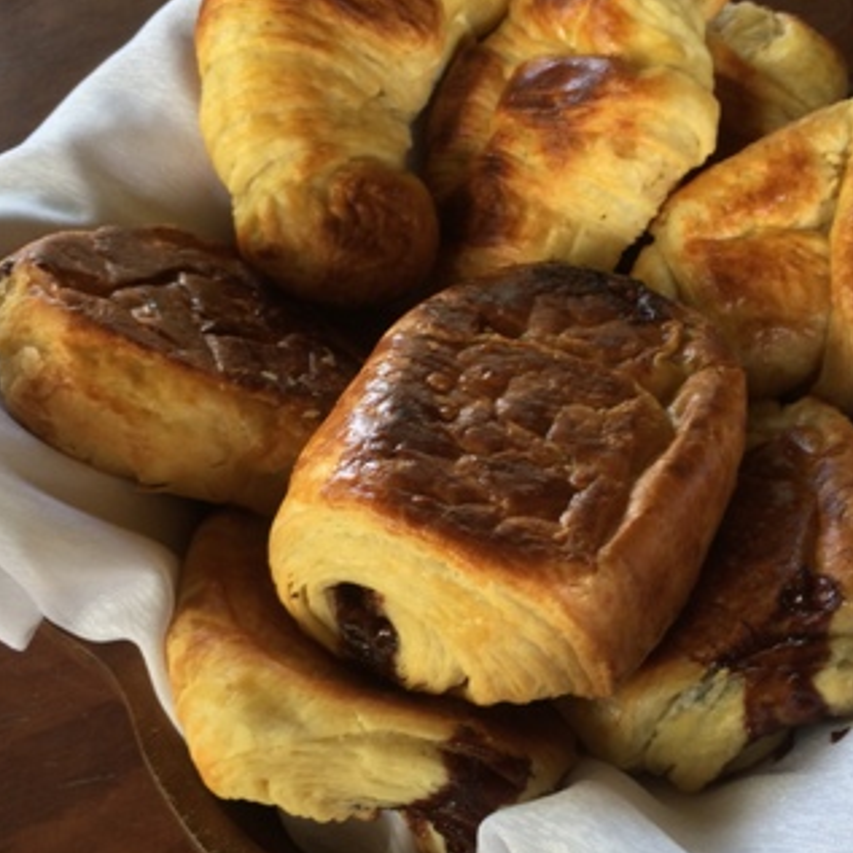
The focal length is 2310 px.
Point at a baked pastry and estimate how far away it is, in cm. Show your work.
Location: (512, 485)
Edges: (324, 641), (706, 329)
Apparent size = sqrt((706 - 324)^2 + (641 - 329)^2) = 493 px
Real size ≈ 9.5 cm
Distance from the camera = focal length * real size / apparent size = 2310 * 9.5 / 493 = 44.5 cm
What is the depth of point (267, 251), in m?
0.53
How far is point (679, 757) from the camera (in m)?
0.46
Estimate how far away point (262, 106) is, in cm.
53.0
